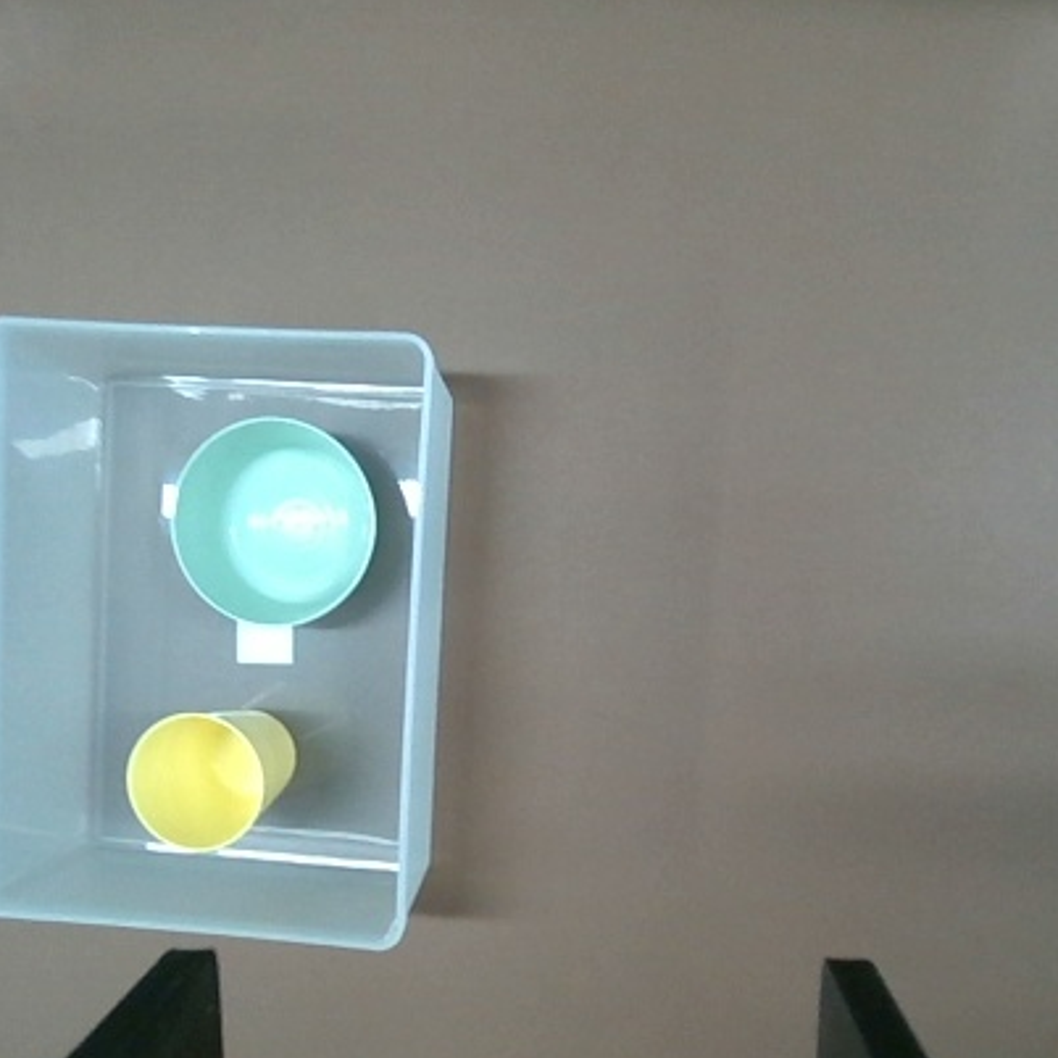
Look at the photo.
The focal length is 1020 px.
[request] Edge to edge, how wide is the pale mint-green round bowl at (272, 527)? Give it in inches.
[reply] 4.7 inches.
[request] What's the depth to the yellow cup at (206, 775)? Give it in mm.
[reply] 587 millimeters.
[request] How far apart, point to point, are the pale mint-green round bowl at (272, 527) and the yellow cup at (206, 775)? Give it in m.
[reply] 0.154 meters.
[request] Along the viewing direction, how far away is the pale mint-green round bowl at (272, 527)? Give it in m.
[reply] 0.627 meters.
